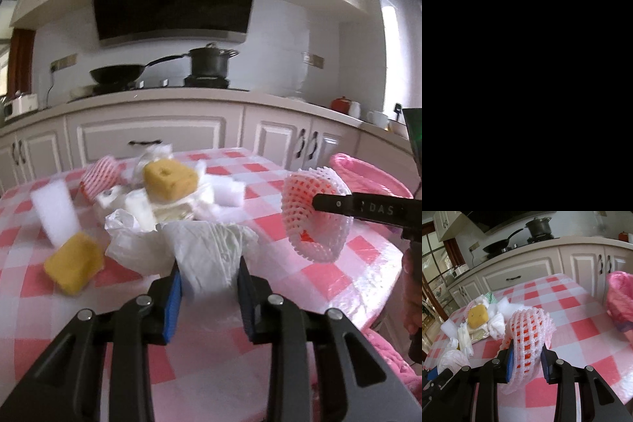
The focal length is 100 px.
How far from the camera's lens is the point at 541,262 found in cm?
58.0

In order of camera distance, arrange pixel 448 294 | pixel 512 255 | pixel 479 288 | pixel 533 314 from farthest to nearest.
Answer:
1. pixel 448 294
2. pixel 479 288
3. pixel 512 255
4. pixel 533 314

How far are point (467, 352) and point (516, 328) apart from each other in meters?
0.19

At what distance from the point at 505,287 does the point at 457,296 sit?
857 millimetres

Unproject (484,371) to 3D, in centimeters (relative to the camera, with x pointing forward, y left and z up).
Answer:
(6.3, 3.3, -4.2)

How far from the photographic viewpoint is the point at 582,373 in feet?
0.21

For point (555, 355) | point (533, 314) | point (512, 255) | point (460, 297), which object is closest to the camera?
point (555, 355)

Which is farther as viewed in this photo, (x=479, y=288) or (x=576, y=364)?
(x=479, y=288)

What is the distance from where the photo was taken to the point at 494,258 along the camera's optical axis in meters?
0.62

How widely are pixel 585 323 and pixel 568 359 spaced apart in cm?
9.9

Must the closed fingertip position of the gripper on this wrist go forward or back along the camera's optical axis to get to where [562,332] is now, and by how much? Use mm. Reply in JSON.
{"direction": "forward", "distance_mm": 84}

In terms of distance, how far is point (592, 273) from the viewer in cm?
50.0

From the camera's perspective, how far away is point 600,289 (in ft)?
1.78

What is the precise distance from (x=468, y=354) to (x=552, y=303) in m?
0.29

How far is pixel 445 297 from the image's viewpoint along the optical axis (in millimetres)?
1223

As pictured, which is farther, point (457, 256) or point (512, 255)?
point (457, 256)

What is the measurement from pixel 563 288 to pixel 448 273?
1871 millimetres

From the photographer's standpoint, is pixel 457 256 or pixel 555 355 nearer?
pixel 555 355

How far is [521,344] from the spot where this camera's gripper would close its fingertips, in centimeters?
2.4

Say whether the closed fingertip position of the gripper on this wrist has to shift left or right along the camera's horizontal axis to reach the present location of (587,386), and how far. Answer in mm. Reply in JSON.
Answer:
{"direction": "right", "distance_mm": 45}

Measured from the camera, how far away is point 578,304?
26.6 cm

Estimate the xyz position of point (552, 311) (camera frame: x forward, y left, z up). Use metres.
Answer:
(0.278, -0.070, 0.014)

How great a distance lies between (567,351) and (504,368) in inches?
5.61

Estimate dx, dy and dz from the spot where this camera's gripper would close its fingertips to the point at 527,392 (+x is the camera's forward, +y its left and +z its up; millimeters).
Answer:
(7, -1, -92)

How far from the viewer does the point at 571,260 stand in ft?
1.65

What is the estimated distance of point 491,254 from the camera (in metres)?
0.83

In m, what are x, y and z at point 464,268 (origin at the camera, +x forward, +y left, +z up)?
(1.160, 0.942, 0.728)
